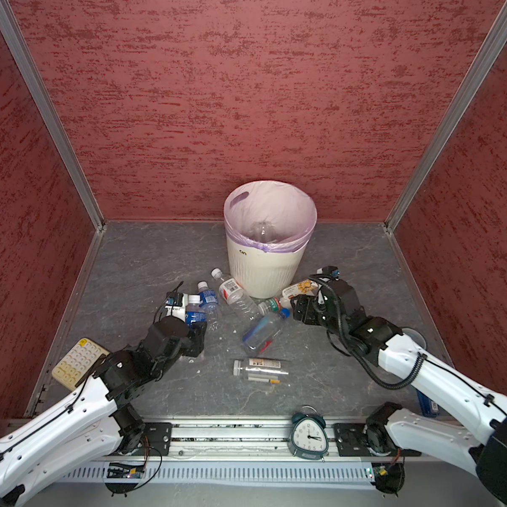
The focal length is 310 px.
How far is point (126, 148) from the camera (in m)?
1.016
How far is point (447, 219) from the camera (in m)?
0.959
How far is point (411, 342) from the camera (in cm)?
54.8
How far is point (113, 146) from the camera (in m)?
1.012
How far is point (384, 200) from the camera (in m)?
1.185
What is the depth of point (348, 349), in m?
0.586
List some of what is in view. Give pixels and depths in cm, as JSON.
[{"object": "purple bin liner bag", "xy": [268, 216], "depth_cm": 103.9}, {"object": "white ribbed waste bin", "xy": [258, 273], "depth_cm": 89.9}]
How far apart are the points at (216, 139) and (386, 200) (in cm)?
70.1
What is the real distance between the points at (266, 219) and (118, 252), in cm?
56.4
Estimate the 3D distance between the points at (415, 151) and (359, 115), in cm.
25.7
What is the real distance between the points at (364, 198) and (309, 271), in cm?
36.5
